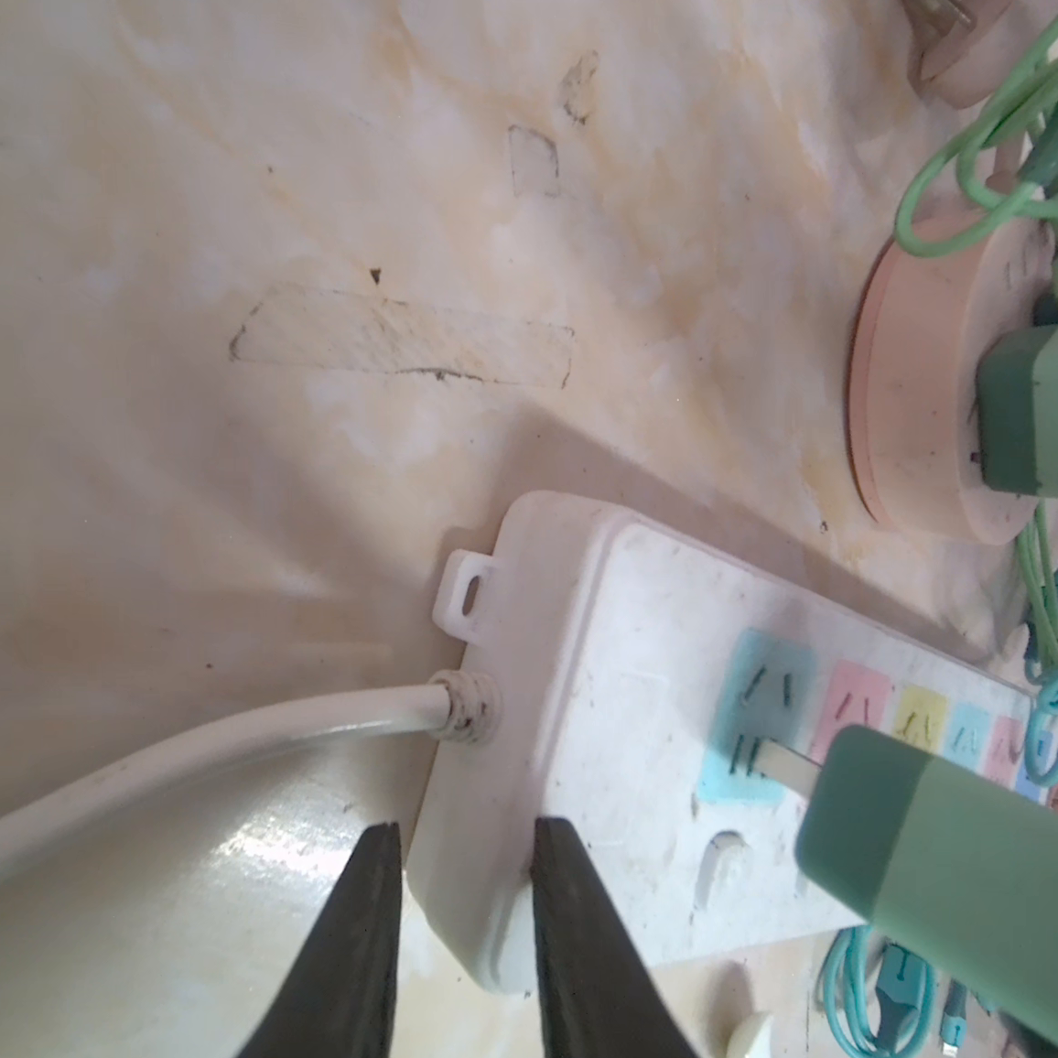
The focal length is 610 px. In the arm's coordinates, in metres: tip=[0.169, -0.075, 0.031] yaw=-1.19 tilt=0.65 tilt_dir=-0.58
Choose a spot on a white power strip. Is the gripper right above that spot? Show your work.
White power strip: pixel (651, 653)
Spot straight below the gripper: (382, 782)
Gap right in the picture ≈ 0.038 m
Gap up in the picture ≈ 0.026 m
Picture right, in the arm's axes = (cos(yaw), sin(yaw)) = (cos(-1.19), sin(-1.19)) = (0.372, -0.928)
Picture up, in the arm's axes = (-sin(yaw), cos(yaw)) = (0.928, 0.372)
Move = gap right × picture right + gap up × picture up = 0.038 × (0.372, -0.928) + 0.026 × (0.928, 0.372) = (0.038, -0.026) m
New position = tip + move = (0.169, -0.075) + (0.038, -0.026) = (0.207, -0.101) m
Length of the move = √(0.038² + (-0.026)²) = 0.046 m
Lined up (within 0.02 m)? 0.046 ≥ 0.02, so no
